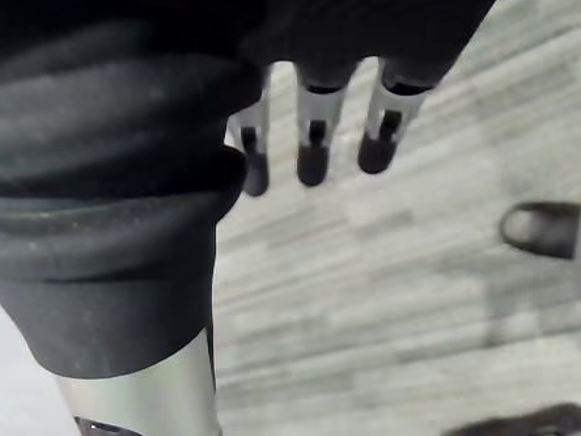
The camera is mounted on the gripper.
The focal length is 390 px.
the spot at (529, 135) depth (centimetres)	52.7
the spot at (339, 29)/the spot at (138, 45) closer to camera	spot at (138, 45)
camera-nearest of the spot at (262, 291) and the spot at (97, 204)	spot at (97, 204)
